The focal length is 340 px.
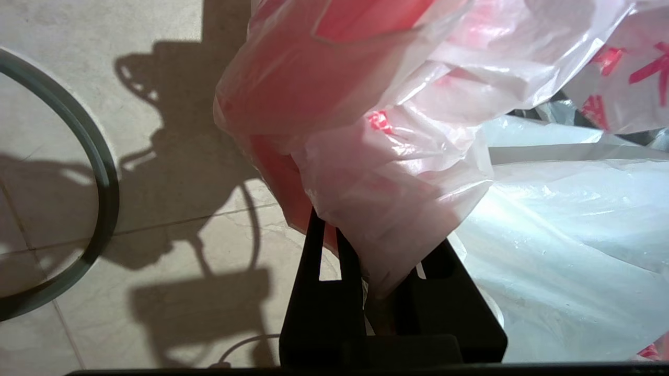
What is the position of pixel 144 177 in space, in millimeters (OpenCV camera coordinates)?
(-188, -14, 340)

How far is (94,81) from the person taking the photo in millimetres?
309

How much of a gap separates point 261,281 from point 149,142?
19.8 cm

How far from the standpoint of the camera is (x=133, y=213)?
0.346 m

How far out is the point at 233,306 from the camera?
1.336 feet

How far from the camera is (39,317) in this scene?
1.151 ft

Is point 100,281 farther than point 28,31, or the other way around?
point 100,281

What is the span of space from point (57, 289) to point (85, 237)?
0.203ft

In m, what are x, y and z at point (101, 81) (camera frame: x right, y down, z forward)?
(-0.211, -0.100, 0.310)

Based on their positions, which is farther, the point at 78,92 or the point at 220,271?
the point at 220,271

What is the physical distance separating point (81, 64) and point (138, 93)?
50 mm

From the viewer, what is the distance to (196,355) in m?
0.412

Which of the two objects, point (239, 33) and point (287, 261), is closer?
point (239, 33)

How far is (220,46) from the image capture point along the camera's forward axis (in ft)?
1.075

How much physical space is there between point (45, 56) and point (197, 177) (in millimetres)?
161

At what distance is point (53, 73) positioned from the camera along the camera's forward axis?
30.1cm

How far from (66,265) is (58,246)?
2.1 cm

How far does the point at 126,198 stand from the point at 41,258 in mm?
101

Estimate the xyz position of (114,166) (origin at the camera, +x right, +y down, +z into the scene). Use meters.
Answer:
(-0.212, -0.024, 0.330)

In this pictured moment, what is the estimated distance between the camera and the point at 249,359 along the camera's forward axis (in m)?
0.437

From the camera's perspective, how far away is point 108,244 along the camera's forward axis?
34.7 cm
